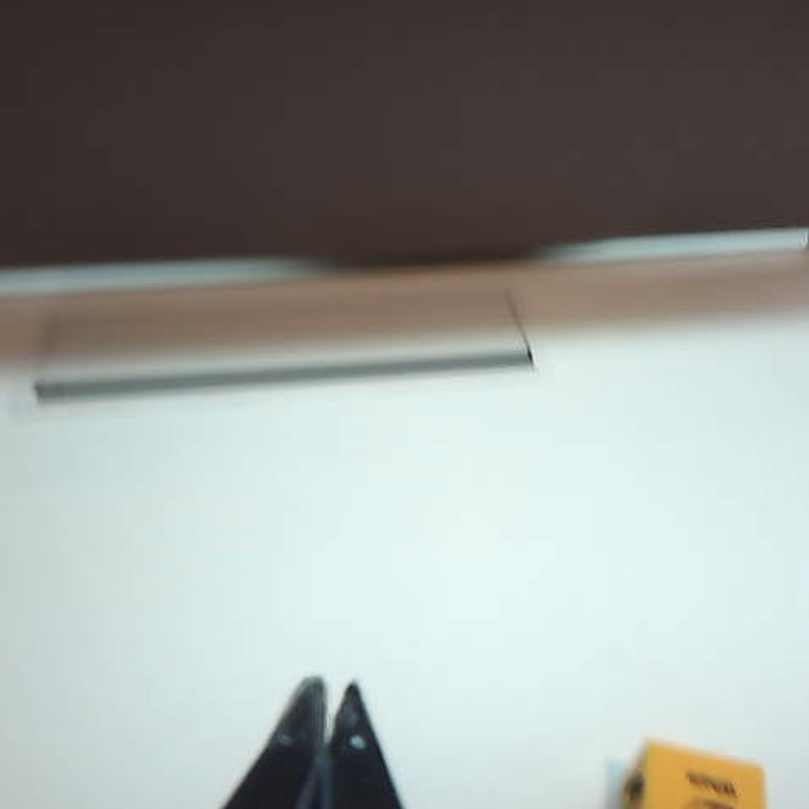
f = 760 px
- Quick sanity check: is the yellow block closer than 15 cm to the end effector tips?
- Nope.
